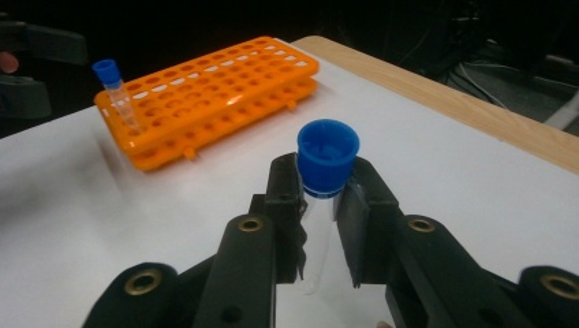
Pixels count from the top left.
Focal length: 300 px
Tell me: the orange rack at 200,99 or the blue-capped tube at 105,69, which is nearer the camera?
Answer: the blue-capped tube
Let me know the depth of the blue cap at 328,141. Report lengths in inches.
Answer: 2.9 in
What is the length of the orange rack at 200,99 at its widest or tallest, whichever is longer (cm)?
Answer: 23.6 cm
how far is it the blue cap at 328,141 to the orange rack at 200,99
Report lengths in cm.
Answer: 27.4 cm
